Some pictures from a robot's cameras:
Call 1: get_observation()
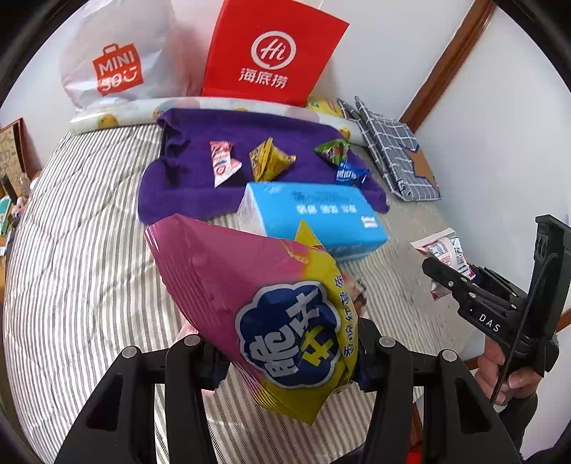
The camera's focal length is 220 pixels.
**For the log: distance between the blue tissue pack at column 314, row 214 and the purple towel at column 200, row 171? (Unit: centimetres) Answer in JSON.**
{"answer_cm": 16.7}

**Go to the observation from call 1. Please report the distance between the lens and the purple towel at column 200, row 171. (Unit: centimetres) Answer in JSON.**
{"answer_cm": 26.5}

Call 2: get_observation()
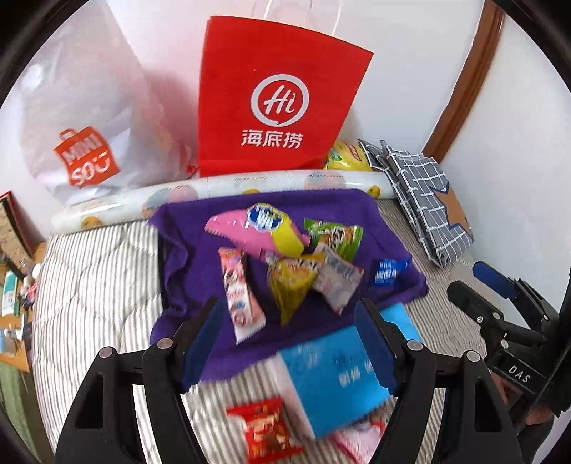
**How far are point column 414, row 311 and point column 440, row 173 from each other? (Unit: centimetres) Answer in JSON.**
{"answer_cm": 43.4}

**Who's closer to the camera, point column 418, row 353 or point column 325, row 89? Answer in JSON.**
{"answer": "point column 418, row 353"}

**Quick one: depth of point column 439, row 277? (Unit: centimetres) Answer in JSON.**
{"answer_cm": 34.8}

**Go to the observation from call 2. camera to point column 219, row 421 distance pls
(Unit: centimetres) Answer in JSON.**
{"answer_cm": 15.4}

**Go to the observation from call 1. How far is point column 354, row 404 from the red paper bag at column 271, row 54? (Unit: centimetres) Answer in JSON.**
{"answer_cm": 54.3}

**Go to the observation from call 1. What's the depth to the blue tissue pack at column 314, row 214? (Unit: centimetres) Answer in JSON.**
{"answer_cm": 21.3}

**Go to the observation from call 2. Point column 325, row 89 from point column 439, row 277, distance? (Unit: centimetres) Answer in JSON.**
{"answer_cm": 38.3}

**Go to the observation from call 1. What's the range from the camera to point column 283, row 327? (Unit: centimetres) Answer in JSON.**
{"answer_cm": 6.5}

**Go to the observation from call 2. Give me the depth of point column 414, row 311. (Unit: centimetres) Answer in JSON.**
{"answer_cm": 29.0}

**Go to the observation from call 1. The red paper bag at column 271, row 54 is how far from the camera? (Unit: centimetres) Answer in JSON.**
{"answer_cm": 29.7}

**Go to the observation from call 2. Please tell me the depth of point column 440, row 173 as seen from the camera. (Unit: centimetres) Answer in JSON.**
{"answer_cm": 49.7}

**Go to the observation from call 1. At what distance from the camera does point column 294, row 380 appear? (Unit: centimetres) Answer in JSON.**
{"answer_cm": 6.6}

